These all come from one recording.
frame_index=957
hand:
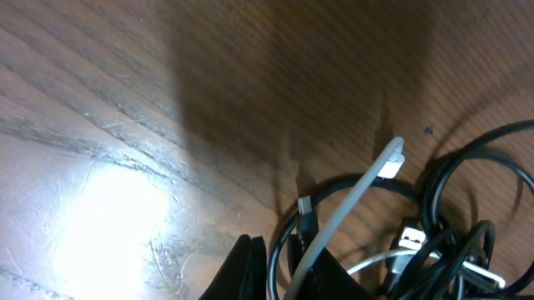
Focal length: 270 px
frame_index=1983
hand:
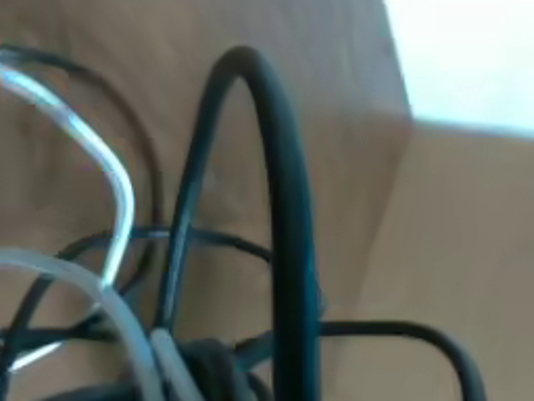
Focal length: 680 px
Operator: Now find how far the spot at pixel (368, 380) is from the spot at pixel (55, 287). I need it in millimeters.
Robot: The vector from the spot at pixel (55, 287) to the spot at pixel (368, 380) has a length of 624 mm.
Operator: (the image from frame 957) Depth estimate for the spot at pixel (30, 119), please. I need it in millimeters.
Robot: The distance between the lens and the spot at pixel (30, 119) is 97 mm.
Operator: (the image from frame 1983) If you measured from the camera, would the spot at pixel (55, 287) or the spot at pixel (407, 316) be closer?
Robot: Of the two, the spot at pixel (55, 287) and the spot at pixel (407, 316), the one nearest the camera is the spot at pixel (55, 287).
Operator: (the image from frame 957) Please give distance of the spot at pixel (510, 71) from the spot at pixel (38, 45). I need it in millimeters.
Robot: A string stretched from the spot at pixel (510, 71) to the spot at pixel (38, 45) would measure 214 mm.
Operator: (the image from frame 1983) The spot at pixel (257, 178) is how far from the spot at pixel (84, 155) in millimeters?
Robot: The spot at pixel (84, 155) and the spot at pixel (257, 178) sit about 221 mm from each other.
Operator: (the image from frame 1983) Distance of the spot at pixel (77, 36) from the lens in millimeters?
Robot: Looking through the camera, the spot at pixel (77, 36) is about 329 mm away.
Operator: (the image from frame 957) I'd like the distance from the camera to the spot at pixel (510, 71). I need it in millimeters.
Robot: The spot at pixel (510, 71) is at a depth of 143 mm.
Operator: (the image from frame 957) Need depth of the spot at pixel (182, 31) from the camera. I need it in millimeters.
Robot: The spot at pixel (182, 31) sits 100 mm from the camera.
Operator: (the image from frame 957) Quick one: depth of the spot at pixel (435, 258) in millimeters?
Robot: From the look of it, the spot at pixel (435, 258) is 159 mm from the camera.
